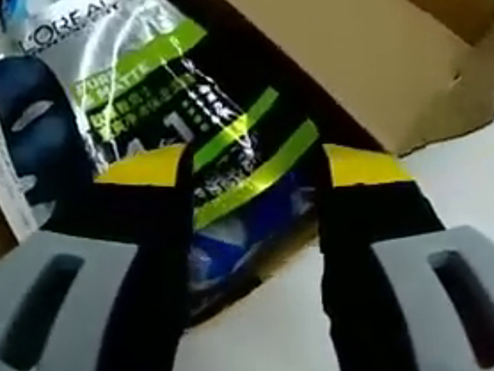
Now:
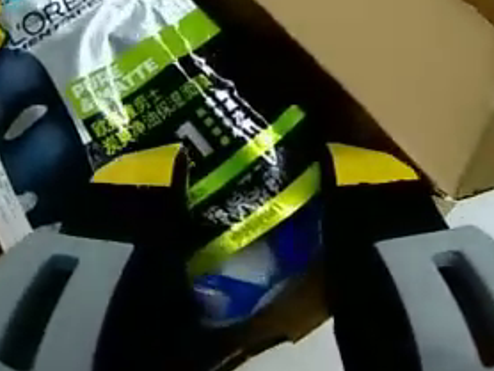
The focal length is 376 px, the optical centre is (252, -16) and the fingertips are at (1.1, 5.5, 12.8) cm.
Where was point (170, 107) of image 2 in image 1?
[159, 101]
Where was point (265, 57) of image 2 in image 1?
[242, 55]
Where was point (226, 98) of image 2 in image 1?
[208, 92]
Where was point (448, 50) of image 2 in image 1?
[400, 46]
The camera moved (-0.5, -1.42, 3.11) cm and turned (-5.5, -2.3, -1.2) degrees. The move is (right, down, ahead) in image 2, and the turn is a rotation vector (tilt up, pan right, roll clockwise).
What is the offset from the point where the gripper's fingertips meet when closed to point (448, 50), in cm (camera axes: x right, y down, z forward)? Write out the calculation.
Match in image 1: (400, 46)
Lens distortion: too large to triangulate
Estimated depth: about 15.6 cm
Right of the camera: about 9.1 cm
Down from the camera: about 3.1 cm
From the fingertips = (right, down, depth) - fingertips = (9.1, 3.1, 15.6) - (1.1, 5.5, 12.8) = (8.0, -2.4, 2.8) cm
Would the fingertips close on that exact spot? no
